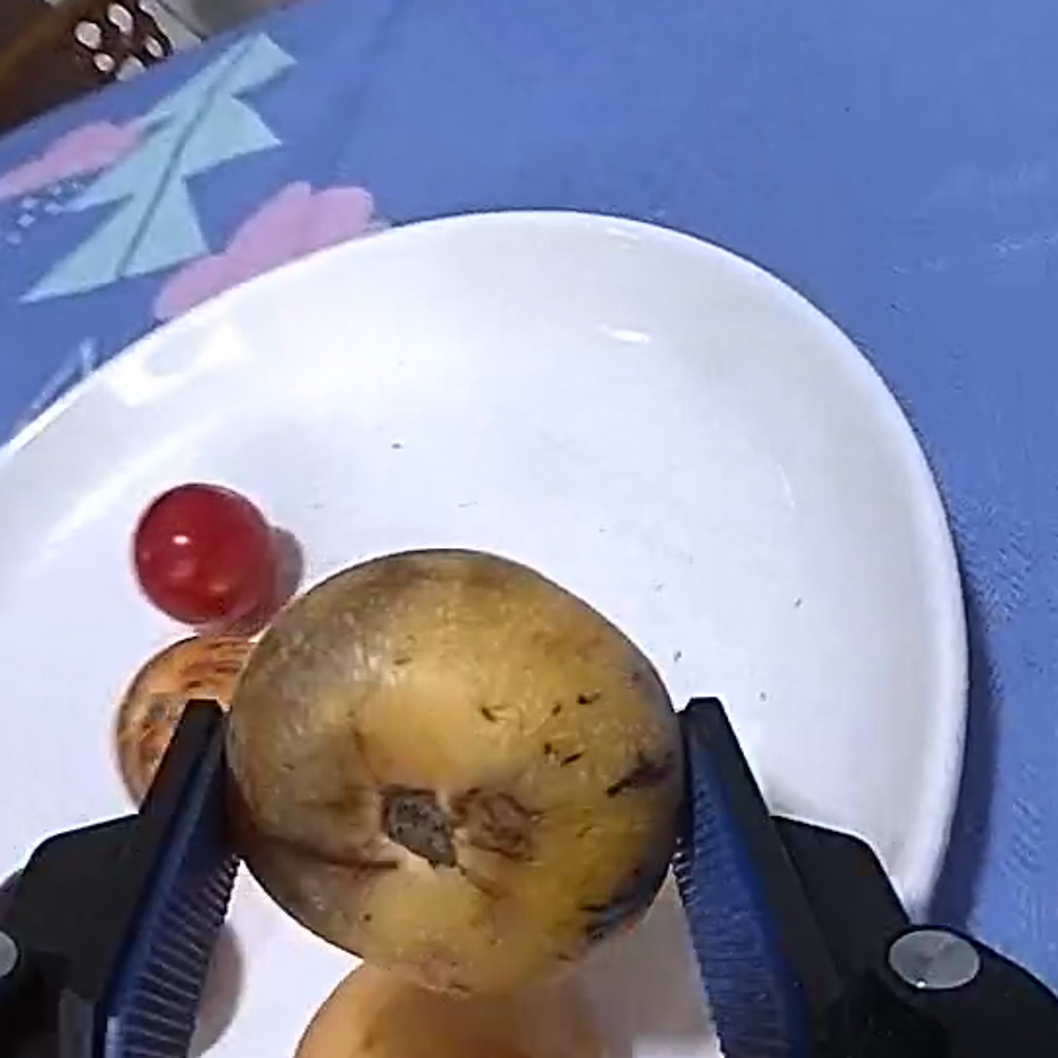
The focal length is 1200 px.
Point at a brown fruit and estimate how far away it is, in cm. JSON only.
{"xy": [455, 748], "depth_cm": 9.8}
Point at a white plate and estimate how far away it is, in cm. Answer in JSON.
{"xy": [608, 405], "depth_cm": 23.8}
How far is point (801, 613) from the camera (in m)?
0.189
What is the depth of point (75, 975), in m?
0.074
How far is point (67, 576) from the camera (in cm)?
28.6
